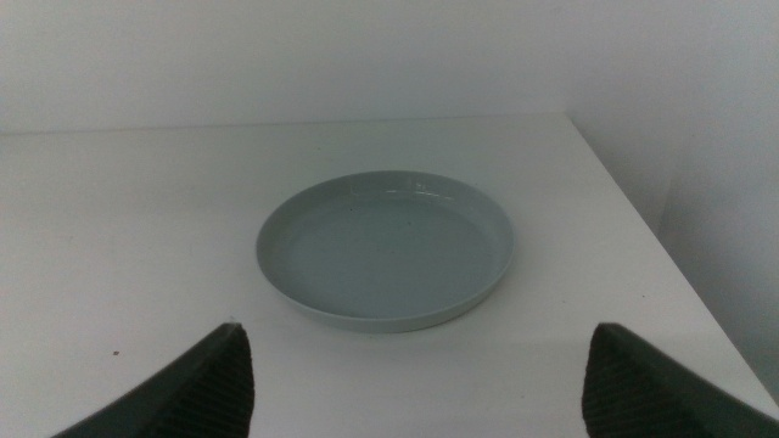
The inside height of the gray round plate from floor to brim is 1.6 cm.
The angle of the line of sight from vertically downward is 57 deg.
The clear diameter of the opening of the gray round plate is 17.0 cm.
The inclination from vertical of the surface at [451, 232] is 89 deg.
